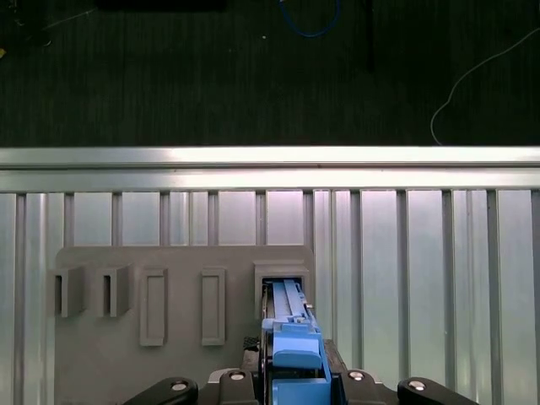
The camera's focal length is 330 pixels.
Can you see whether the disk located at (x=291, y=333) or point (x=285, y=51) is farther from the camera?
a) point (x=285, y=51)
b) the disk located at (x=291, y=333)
a)
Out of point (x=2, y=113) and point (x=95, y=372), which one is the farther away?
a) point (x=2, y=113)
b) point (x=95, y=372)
a)
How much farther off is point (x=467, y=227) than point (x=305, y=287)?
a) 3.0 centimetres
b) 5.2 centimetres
b)
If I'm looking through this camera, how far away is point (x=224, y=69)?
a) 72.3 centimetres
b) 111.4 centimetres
b)
